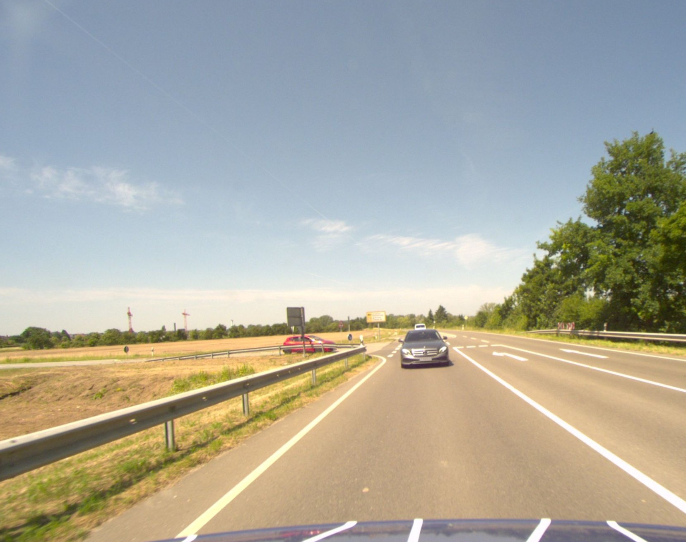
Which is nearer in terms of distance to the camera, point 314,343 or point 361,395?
point 361,395

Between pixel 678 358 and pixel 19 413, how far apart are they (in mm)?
32080

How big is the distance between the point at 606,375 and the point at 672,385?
1910mm

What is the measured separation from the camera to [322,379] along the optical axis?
12832 mm

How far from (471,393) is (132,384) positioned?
22.8m

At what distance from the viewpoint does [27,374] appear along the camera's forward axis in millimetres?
31377

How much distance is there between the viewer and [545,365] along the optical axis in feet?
40.2

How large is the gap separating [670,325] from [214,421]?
2178cm

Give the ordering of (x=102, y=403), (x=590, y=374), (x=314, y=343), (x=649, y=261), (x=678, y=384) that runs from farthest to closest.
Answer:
(x=314, y=343) > (x=102, y=403) > (x=649, y=261) > (x=590, y=374) > (x=678, y=384)

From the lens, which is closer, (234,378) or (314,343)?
(234,378)

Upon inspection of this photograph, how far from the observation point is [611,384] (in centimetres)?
796

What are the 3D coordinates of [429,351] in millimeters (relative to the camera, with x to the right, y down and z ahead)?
(3698, 3357, 15157)

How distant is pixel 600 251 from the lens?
23.0 m

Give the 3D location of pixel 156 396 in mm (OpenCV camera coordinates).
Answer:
(-10116, 7185, 22768)

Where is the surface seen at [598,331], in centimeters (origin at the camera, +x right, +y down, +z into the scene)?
(1866, 421, 2418)

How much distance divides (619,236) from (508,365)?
517 inches

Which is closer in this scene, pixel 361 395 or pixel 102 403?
pixel 361 395

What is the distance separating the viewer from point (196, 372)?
1009 inches

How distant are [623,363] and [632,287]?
10499mm

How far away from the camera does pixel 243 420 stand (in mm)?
6908

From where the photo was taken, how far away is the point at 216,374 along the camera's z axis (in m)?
23.8

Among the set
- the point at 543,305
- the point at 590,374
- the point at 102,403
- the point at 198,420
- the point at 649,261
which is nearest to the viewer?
the point at 198,420

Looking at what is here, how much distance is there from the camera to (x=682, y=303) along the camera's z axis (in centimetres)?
1636
